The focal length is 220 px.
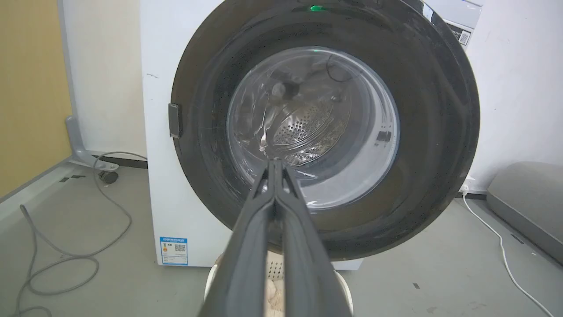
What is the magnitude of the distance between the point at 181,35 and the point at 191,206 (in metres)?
0.365

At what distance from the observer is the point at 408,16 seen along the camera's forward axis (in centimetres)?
26.4

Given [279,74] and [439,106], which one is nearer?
[439,106]

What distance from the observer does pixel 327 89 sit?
1.480 feet

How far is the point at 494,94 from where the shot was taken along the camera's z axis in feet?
3.382

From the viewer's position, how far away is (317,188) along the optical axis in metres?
0.522

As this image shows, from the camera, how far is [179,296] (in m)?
0.561

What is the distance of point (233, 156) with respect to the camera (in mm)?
474

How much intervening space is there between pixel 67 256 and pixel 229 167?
591mm

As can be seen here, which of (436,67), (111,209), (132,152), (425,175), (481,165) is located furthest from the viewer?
(481,165)

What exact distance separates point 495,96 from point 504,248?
0.749 meters

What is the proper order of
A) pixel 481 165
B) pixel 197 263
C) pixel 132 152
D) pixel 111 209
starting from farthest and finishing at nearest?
pixel 481 165 → pixel 132 152 → pixel 111 209 → pixel 197 263

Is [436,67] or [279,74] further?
[279,74]

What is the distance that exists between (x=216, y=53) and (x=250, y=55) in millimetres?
57

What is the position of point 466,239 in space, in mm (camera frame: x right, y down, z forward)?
(880, 405, 976)

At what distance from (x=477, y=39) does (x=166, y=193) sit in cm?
135.4

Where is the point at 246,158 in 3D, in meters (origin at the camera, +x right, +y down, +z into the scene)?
(-0.078, 0.011, 0.500)

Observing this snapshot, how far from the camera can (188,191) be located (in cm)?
49.7

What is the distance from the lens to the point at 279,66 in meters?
0.401

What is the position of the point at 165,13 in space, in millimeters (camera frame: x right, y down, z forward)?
(-190, -231, 345)

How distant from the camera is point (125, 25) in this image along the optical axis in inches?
31.08

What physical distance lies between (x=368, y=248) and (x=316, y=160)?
22.7cm

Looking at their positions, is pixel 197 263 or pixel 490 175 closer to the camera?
pixel 197 263
